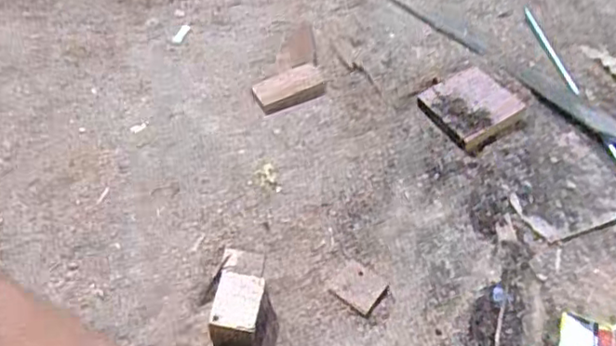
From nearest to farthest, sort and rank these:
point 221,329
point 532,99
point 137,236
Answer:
point 221,329
point 137,236
point 532,99

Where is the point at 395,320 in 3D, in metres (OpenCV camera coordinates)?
(0.073, 0.122, 0.519)

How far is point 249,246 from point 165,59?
33.6 centimetres

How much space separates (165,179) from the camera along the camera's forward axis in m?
0.635

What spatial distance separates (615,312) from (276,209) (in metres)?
0.306

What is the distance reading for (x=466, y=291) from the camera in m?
0.535

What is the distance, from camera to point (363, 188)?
0.614 metres

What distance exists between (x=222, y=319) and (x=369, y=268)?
0.141m

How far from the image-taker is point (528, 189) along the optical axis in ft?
1.948

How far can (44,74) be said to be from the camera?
0.820 m

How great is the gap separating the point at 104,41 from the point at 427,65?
17.36 inches

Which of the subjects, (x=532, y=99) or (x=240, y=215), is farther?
(x=532, y=99)

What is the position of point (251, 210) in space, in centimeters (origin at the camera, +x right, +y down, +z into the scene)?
(-5.4, 3.6, 59.8)

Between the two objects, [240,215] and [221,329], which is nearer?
[221,329]

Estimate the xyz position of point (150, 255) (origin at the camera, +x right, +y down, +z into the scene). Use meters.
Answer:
(-0.144, 0.075, 0.574)

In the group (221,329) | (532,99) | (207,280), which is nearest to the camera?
(221,329)

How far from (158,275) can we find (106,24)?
465mm

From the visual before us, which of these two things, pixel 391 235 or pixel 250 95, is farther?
pixel 250 95

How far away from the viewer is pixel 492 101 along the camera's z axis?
26.06 inches

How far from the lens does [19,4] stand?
3.002ft

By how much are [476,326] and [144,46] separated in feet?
1.724

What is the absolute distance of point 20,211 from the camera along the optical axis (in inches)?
24.52

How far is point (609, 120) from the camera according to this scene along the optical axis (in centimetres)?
65.3
